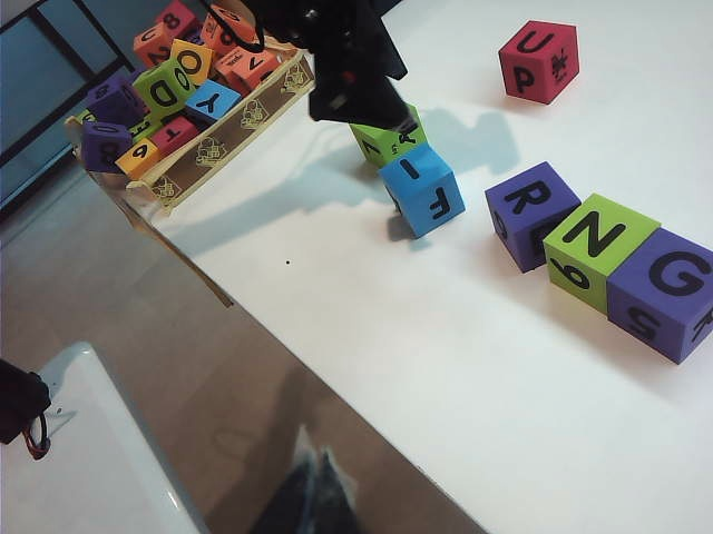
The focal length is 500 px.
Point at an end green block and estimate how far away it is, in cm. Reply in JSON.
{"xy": [593, 241], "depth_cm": 32.5}
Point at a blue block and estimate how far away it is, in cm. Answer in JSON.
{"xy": [419, 180], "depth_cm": 41.9}
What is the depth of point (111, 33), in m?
2.504
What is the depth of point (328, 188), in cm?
54.2
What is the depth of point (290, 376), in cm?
136.3
